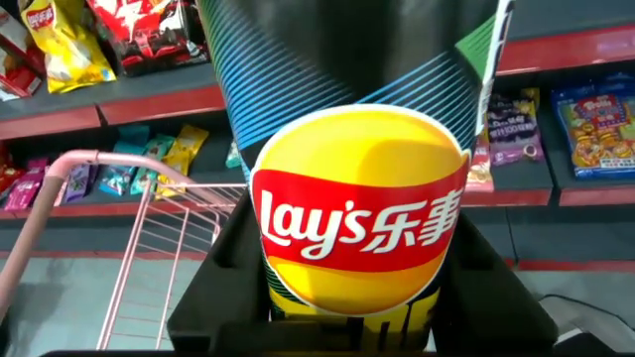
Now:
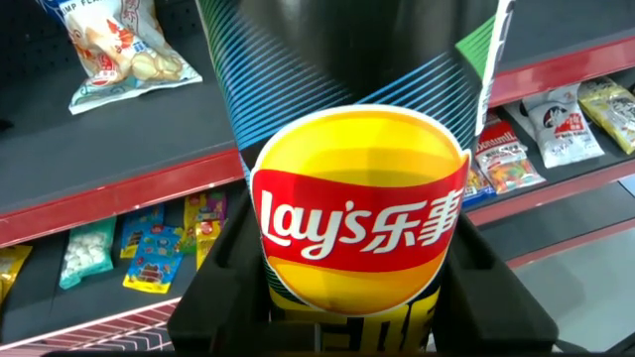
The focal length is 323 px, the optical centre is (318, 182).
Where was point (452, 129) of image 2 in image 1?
on the gripper
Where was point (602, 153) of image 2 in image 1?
out of view
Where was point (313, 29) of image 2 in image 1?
on the gripper
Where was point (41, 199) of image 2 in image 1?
hidden
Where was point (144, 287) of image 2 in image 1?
hidden
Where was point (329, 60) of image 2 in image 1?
on the gripper
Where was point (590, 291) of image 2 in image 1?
out of view
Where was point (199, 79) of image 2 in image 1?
out of view
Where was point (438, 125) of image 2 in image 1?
on the gripper
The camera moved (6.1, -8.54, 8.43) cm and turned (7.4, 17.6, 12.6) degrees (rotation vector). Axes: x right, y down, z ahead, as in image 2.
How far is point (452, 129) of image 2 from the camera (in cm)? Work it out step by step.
Same point in image 1: it moves with the camera, so can't triangulate
Depth ≈ 5.0 cm
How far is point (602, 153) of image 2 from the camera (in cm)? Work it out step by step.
Same point in image 1: out of view, so can't triangulate
Depth ≈ 77.5 cm
